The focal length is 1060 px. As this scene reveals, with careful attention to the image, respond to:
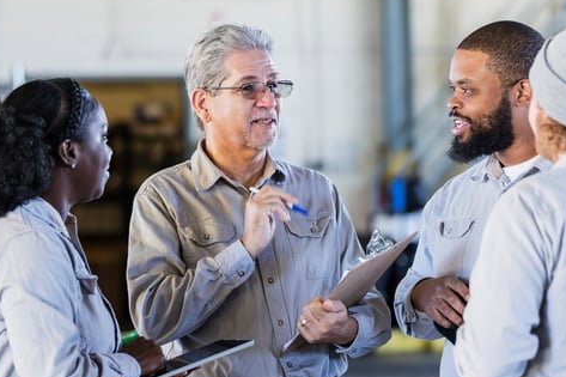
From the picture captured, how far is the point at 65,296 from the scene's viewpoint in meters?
2.07

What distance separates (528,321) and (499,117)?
899 mm

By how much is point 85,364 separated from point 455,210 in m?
1.09

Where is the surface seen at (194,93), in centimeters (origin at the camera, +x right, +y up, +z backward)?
(-24, 25, -283)

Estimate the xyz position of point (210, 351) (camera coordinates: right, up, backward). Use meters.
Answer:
(-0.16, -0.37, -2.38)

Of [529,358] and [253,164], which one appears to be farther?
[253,164]

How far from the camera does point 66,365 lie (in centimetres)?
202

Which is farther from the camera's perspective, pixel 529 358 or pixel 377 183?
pixel 377 183

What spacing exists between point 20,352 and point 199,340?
719 mm

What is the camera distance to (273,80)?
2786 millimetres

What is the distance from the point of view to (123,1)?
32.4ft

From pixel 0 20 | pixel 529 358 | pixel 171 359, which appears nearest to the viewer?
pixel 529 358

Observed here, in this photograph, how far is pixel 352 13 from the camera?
10088 mm

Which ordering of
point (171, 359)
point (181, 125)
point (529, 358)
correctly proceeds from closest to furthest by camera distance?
1. point (529, 358)
2. point (171, 359)
3. point (181, 125)

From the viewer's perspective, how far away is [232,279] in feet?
8.37

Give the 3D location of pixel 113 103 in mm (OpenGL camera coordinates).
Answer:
(-2306, 1154, -14362)

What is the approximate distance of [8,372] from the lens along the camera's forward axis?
2.11 m

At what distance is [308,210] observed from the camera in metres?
2.81

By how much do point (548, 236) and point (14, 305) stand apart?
100 cm

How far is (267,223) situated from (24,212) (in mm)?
626

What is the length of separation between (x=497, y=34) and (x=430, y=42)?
7593 mm

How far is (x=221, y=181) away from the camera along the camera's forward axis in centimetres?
278

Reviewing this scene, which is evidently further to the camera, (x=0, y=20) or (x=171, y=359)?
(x=0, y=20)
